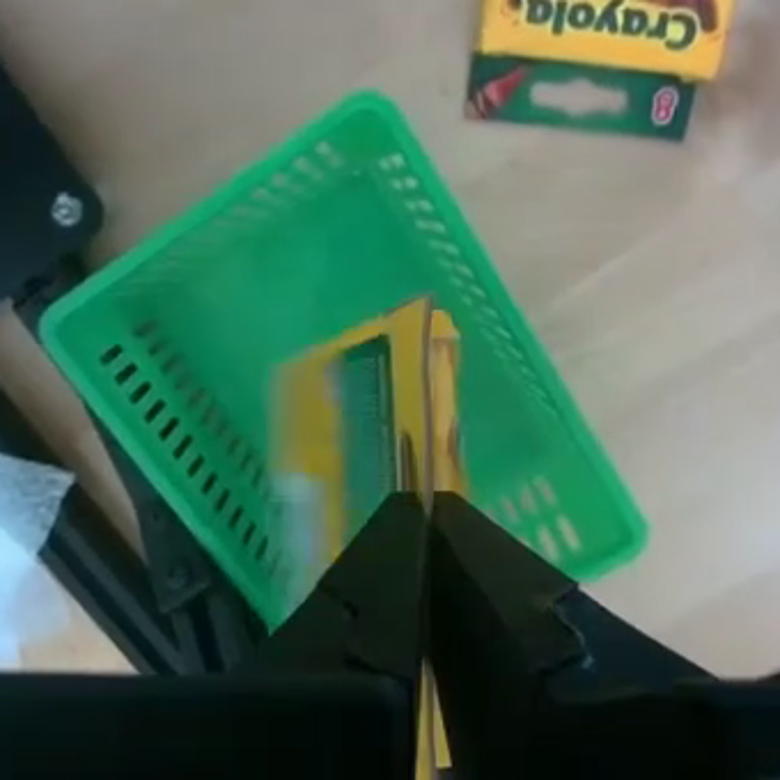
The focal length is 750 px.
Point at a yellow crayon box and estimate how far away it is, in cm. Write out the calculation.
Position in the image: (645, 24)
Edges: (482, 28), (728, 28)
Size in pixels = 728 - 482 = 246 px
Physical size ~ 7.2 cm
Depth = focal length * physical size / size in pixels = 750 * 7.2 / 246 = 22.0 cm
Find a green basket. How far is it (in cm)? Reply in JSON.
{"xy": [329, 237], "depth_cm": 24.6}
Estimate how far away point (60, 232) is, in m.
0.23
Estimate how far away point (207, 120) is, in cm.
23.7
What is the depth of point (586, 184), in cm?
24.1
